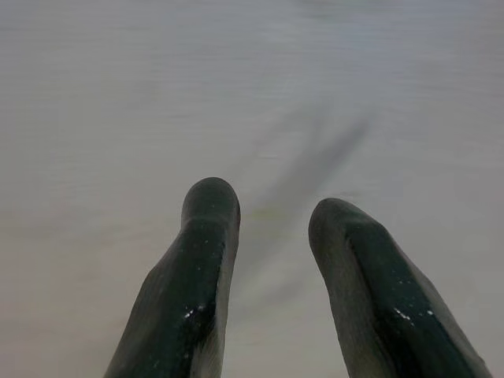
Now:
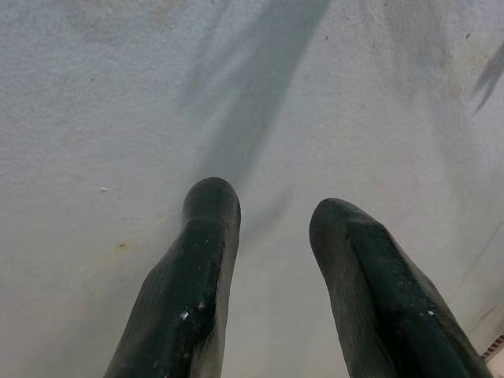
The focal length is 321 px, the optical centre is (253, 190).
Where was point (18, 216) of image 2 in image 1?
[221, 166]
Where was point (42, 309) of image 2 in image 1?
hidden
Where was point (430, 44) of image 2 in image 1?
out of view
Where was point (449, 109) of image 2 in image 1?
out of view
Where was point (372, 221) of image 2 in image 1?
on the gripper
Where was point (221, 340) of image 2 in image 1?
on the gripper
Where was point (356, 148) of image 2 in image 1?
out of view
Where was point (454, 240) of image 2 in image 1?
out of view
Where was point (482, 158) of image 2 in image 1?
out of view
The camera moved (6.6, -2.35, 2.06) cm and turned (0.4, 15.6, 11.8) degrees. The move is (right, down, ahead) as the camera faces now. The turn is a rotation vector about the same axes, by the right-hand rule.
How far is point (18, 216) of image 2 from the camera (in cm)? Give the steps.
In image 1: (221, 166)
Lens distortion: small
With the camera's turn undone = (221, 166) rotated by (-0.4, -15.6, -11.8) degrees = (124, 184)
Disparity in x = 124 - 18 = 106 px
Pixels from centre = 124 - 253 = -129 px
Depth = (focal length * move right - pixels from centre * move ahead) / disparity = (321 * 6.6 - (-129) * 2.06) / 106 = (2118.6 - (-265.74)) / 106 = 2384.34 / 106 = 22.5 cm
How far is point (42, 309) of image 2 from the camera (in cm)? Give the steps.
In image 1: hidden, so can't triangulate
Depth by eye ≈ 27.5 cm
